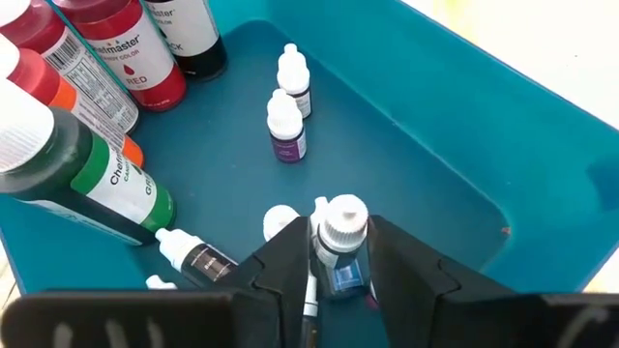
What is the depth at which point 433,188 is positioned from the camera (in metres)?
0.173

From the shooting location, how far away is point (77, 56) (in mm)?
154

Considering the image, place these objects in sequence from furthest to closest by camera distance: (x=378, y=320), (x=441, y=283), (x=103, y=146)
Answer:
(x=378, y=320) > (x=103, y=146) > (x=441, y=283)

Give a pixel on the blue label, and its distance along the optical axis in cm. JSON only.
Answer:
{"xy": [340, 275], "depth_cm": 13.5}

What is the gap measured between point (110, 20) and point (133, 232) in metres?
0.103

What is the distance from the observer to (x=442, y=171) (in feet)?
0.580

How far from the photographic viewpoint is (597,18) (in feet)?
0.726

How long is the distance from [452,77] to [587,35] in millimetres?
154

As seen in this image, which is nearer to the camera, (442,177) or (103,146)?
(103,146)

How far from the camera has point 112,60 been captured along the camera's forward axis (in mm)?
166

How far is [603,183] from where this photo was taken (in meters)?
0.113

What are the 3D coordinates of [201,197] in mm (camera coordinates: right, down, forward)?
(-63, 12, 179)

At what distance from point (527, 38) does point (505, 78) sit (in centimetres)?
13.1

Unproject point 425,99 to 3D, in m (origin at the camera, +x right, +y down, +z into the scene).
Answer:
(0.060, -0.041, 0.165)

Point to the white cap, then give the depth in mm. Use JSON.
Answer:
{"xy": [345, 217], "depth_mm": 100}

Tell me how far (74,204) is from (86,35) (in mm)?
91

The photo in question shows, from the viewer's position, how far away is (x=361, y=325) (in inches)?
5.70

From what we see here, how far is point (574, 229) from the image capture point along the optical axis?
12.1cm

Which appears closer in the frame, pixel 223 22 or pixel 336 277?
pixel 336 277
